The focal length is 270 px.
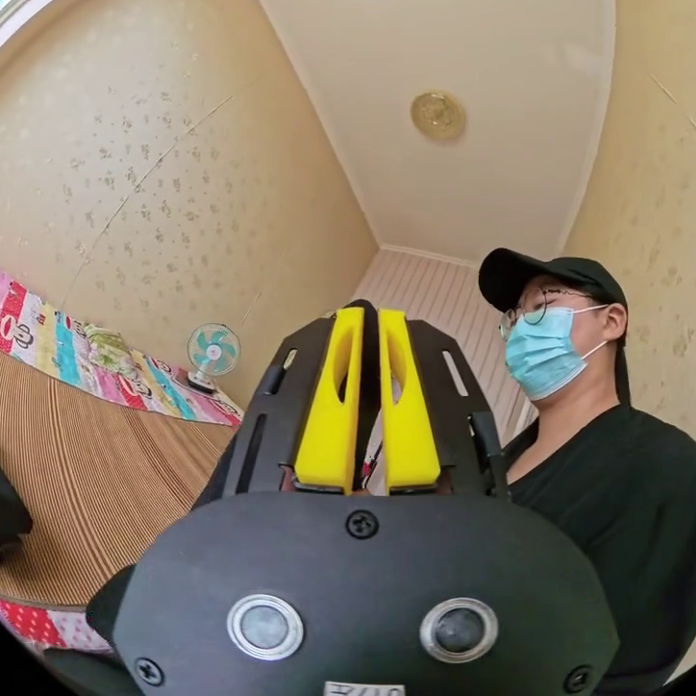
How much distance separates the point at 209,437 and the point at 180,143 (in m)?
1.97

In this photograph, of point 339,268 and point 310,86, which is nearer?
point 310,86

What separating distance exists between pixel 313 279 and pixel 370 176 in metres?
1.26

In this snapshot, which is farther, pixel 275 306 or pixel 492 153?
pixel 275 306

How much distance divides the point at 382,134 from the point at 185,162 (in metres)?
1.72

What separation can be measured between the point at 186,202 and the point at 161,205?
196 mm

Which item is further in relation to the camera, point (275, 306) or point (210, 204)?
point (275, 306)

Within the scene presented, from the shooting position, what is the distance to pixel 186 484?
0.83 meters

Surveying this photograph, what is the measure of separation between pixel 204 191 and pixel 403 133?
1.75 metres

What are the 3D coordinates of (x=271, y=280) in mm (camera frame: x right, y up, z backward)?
(-716, 609, -2388)

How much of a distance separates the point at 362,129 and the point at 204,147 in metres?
1.44

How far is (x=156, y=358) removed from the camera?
180.3 centimetres

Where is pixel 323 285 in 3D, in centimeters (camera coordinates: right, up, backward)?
(-27.4, 67.6, -286.2)

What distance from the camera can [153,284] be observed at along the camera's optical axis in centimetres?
164.0

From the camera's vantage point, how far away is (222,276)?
2.03m

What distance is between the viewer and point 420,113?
1.60m

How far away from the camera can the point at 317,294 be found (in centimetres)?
284.7

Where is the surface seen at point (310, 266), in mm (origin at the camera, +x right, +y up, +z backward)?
(-391, 821, -2663)

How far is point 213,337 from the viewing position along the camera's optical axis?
74.50 inches

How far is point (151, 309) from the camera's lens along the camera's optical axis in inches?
66.26

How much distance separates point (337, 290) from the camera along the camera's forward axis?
3047 millimetres
